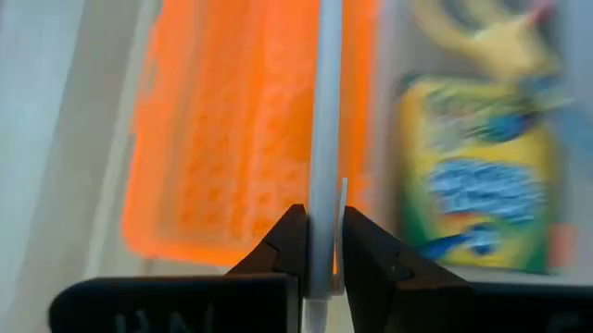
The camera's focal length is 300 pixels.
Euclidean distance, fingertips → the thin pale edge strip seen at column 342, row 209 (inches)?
0.5 in
